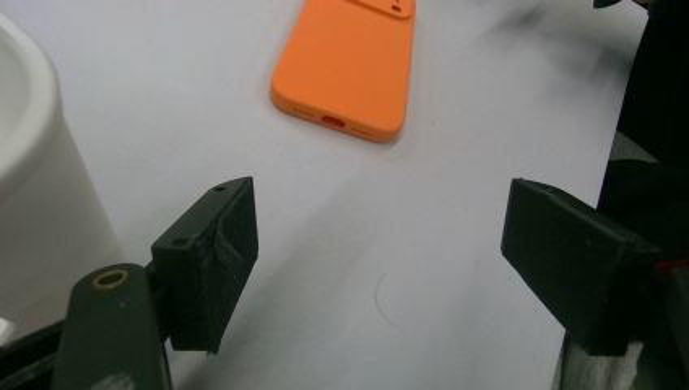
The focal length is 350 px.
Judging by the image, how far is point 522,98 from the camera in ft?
0.83

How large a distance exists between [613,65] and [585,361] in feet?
0.92

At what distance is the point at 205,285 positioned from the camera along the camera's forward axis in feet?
0.21

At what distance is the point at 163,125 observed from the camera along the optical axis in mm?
161

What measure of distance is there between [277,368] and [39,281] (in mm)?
81

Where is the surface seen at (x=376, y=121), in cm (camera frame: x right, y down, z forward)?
(1.7, -3.8, 18.3)

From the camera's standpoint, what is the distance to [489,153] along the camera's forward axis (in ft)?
0.69

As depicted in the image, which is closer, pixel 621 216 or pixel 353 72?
pixel 353 72

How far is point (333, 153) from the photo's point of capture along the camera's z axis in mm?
179

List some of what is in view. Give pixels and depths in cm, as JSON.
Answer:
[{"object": "case", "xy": [346, 67], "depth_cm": 20.0}, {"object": "tray wall", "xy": [33, 163], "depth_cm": 4.6}]

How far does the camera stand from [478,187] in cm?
19.5

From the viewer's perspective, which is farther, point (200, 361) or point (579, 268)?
point (200, 361)

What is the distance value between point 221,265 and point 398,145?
14.0 centimetres

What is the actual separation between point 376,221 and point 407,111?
81mm

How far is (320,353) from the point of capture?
0.424ft

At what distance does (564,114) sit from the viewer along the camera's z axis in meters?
0.26

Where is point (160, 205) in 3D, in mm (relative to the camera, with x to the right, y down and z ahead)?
(-73, 5, 141)

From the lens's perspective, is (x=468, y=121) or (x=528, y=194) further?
(x=468, y=121)
